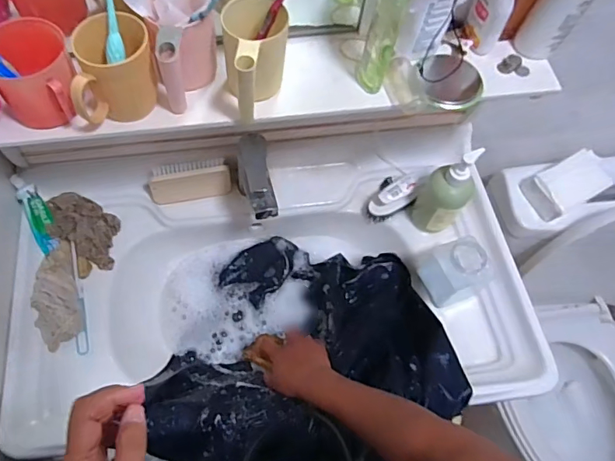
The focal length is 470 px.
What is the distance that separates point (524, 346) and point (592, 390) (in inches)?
27.77

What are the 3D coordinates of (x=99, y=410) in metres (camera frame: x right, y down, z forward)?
(-0.148, 0.128, 0.318)

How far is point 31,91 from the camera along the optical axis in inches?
20.10

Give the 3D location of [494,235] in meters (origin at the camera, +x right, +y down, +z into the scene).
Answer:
(0.314, 0.010, 0.861)

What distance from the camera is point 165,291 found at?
2.855 feet

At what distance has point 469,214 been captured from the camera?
88.4 cm

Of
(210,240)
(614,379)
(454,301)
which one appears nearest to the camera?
(454,301)

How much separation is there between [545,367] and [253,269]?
19.48 inches

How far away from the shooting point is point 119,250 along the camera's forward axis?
2.666 feet

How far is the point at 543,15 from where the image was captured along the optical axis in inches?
25.20

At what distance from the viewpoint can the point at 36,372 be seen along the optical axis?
0.666 meters

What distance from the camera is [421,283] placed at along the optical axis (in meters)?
0.844

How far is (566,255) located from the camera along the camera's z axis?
127.0 cm

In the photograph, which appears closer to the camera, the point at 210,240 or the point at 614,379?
the point at 210,240

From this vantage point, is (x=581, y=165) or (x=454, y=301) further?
(x=581, y=165)

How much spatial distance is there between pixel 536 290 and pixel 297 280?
765 mm

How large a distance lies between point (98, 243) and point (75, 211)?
73 mm

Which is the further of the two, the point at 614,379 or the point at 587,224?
the point at 614,379

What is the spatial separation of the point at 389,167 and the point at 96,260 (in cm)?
56.5

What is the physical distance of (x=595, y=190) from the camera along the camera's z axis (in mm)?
998

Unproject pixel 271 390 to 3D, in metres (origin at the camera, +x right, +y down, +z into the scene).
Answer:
(-0.055, 0.239, 0.701)

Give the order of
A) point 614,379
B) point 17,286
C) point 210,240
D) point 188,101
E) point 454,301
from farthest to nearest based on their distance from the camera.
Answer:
point 614,379, point 210,240, point 454,301, point 17,286, point 188,101

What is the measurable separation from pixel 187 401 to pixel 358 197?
1.575 feet
